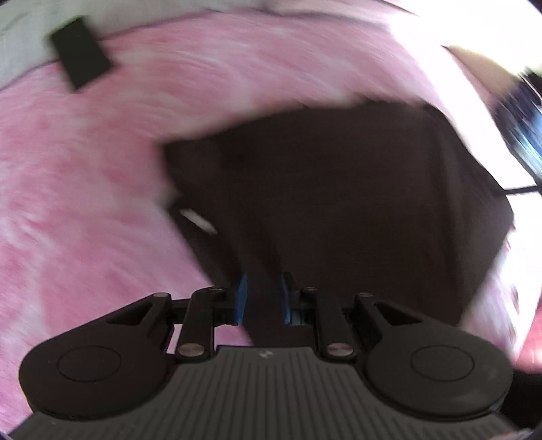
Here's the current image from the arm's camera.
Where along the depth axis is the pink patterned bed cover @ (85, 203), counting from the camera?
It's about 7.3 inches away.
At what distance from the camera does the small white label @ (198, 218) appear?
Maybe 8.3 inches.
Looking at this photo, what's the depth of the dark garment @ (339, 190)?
It's roughly 10.0 inches from the lens.
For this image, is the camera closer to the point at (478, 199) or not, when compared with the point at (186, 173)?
Nope.
